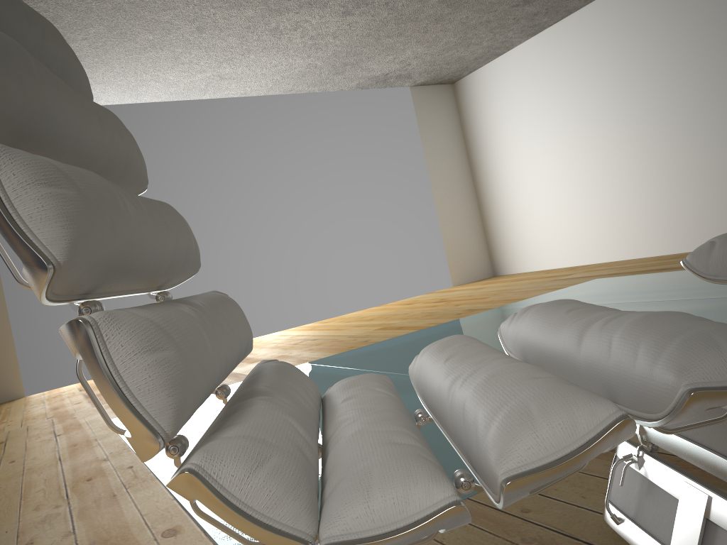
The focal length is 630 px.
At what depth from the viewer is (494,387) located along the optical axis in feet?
2.03

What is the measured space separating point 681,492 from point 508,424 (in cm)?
44

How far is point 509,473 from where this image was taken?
505 mm

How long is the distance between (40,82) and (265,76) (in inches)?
223

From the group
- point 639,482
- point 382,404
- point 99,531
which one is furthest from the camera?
point 99,531

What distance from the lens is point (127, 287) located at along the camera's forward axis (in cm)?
74

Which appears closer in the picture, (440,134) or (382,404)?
(382,404)

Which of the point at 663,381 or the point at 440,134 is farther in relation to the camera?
the point at 440,134

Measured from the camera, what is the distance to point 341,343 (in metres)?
4.33

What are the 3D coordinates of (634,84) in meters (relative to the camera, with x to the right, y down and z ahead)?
(2.44, -1.53, 5.68)

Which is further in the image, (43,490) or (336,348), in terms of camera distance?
(336,348)

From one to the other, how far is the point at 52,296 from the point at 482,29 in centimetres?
606

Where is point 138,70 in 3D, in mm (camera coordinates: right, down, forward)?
(-1860, -1511, 5193)

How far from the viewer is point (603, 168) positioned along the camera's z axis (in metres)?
6.13

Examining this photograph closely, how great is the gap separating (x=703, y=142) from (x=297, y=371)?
5323mm

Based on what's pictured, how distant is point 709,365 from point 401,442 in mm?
276

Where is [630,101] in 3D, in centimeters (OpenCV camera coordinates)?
(244, -139, 575)

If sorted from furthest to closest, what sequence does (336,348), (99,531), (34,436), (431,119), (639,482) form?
(431,119) > (336,348) > (34,436) > (99,531) > (639,482)

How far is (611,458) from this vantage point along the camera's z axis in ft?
4.35

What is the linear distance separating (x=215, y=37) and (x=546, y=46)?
345cm

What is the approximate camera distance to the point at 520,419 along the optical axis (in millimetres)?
538

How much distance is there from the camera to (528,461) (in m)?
0.51

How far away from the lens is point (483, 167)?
7.63m
